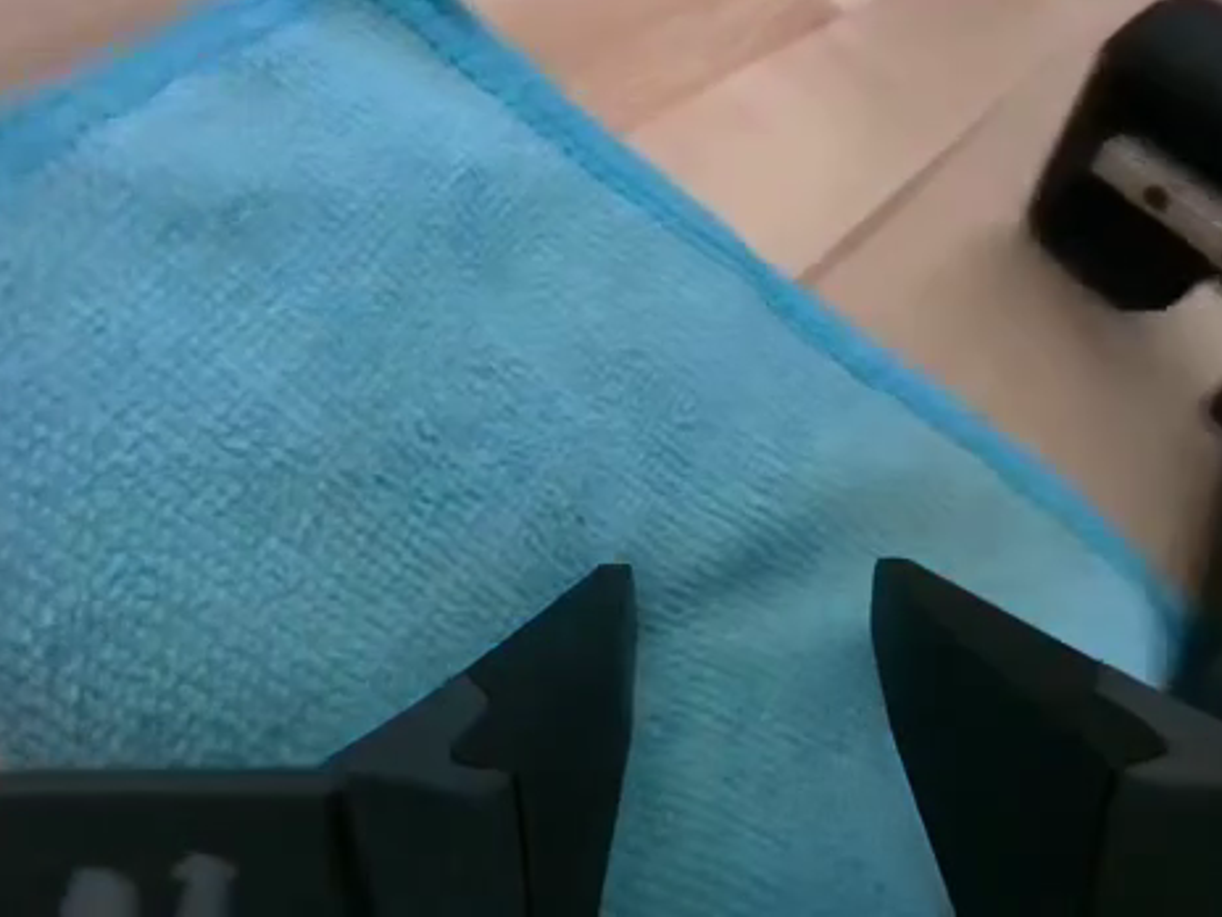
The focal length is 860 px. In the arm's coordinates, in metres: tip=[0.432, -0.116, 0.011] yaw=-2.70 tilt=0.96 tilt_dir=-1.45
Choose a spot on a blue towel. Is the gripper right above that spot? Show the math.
Blue towel: pixel (306, 359)
Where the gripper would land: (692, 638)
Error right in the picture ≈ -0.059 m
Error up in the picture ≈ 0.032 m
Picture right, in the arm's axes = (cos(yaw), sin(yaw)) = (cos(-2.70), sin(-2.70)) = (-0.904, -0.427)
Picture up, in the arm's axes = (-sin(yaw), cos(yaw)) = (0.427, -0.904)
Move = error right · picture right + error up · picture up = -0.059 · (-0.904, -0.427) + 0.032 · (0.427, -0.904) = (0.067, -0.004) m
Target = tip + move = (0.432, -0.116) + (0.067, -0.004) = (0.499, -0.120) m
Length of the move = √(0.067² + (-0.004)²) = 0.067 m
Lined up (within 0.02 m)? 0.067 ≥ 0.02, so no
